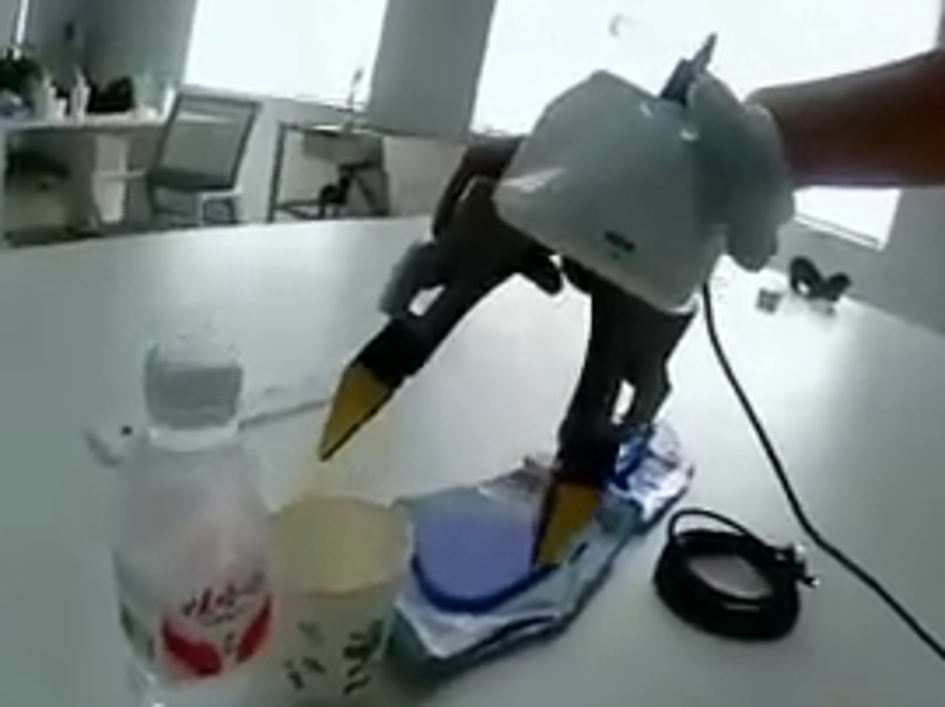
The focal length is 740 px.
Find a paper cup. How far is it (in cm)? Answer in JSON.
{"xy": [334, 547], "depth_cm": 30.9}
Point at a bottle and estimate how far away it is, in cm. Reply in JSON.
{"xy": [187, 495], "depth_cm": 22.2}
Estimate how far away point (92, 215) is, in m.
3.088
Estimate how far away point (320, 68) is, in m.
3.476
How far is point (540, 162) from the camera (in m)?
0.220
